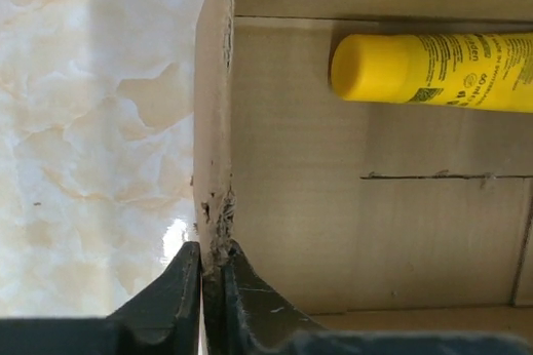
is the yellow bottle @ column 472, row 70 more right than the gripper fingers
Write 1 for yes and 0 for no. 1
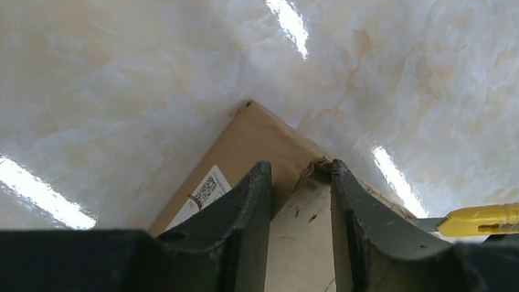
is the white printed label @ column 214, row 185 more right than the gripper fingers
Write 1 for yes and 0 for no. 0
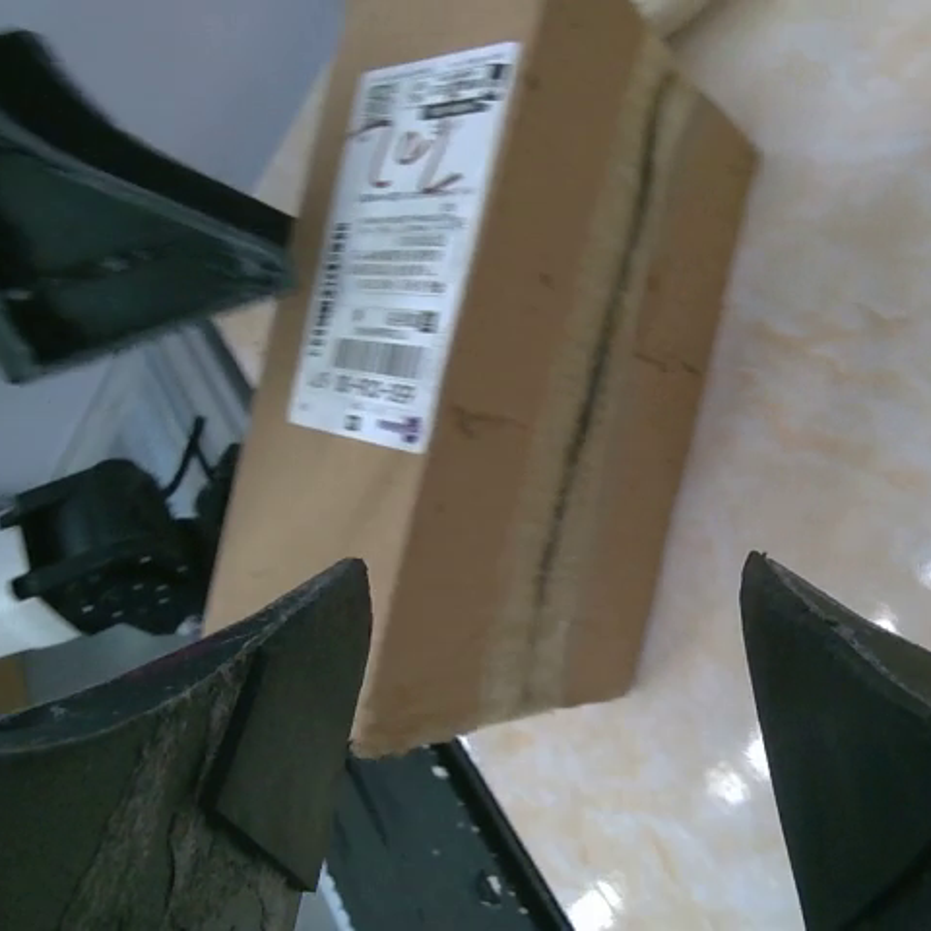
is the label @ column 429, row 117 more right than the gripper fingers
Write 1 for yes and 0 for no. 0
